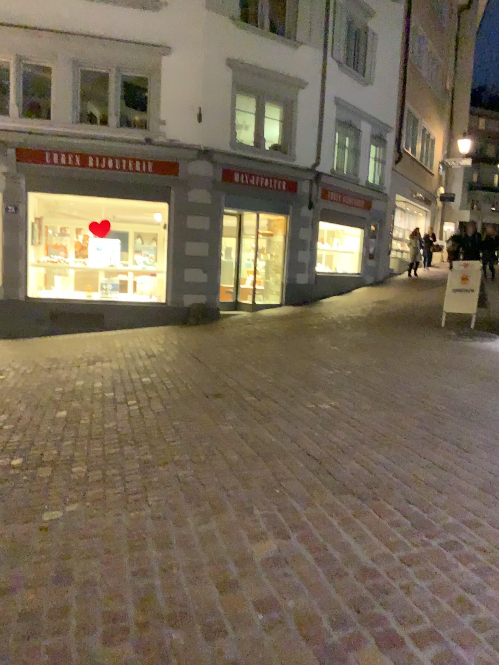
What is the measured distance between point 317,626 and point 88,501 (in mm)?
1598

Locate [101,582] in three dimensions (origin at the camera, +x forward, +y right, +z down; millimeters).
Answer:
(2232, -596, 1040)

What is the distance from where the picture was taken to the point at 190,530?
2619mm

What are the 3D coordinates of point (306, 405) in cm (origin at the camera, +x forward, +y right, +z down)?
(477, 50, 69)

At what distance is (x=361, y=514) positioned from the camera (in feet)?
8.77

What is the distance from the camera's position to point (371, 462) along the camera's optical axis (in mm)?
3352

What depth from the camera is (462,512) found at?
264 centimetres

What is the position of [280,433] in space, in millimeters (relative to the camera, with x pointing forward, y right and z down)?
(4031, 236, 795)

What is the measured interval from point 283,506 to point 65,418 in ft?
8.91

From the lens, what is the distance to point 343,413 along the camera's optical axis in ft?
14.7

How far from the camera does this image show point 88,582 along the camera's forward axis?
2238 millimetres

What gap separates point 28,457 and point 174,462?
1107 millimetres

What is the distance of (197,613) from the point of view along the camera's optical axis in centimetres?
200

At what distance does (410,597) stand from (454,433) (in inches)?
79.2

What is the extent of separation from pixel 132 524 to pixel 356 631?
1.27m

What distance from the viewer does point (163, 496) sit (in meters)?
3.03

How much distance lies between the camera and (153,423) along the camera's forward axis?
4.53 meters
